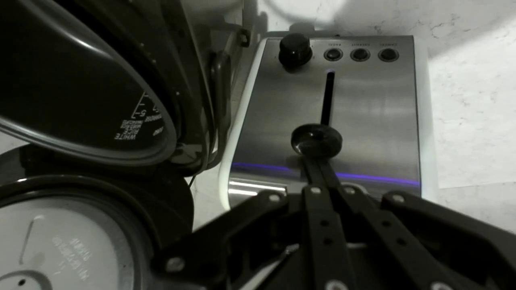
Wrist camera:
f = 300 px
the dial at pixel (294, 49) span across (cm)	2.8
d(the dial at pixel (294, 49), the round black lever knob at pixel (316, 141)) (cm)	10.5
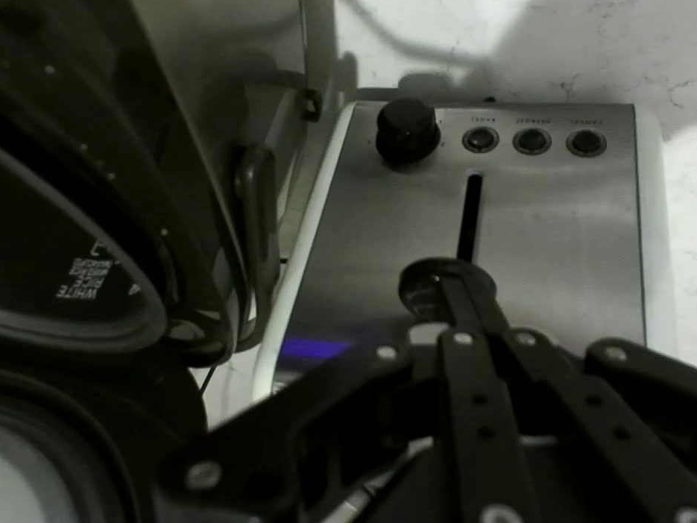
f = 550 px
the black dial at pixel (408, 131) span across (cm)	2.9
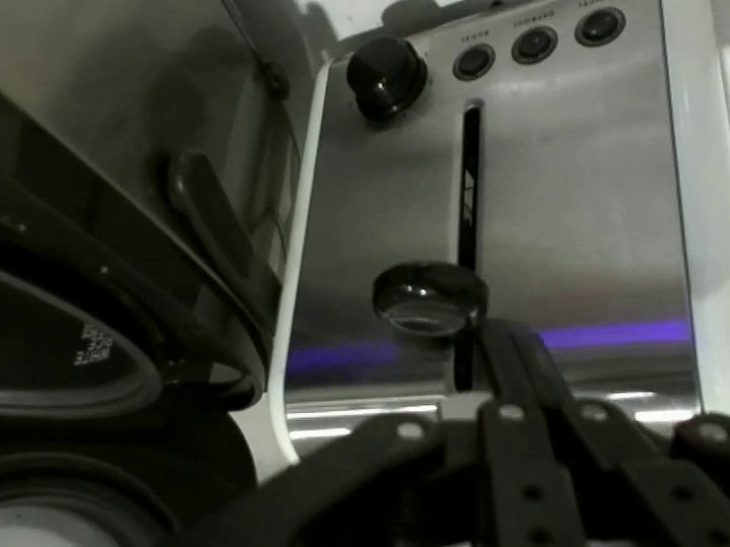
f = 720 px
the lever at pixel (431, 298) span across (cm)	3.2
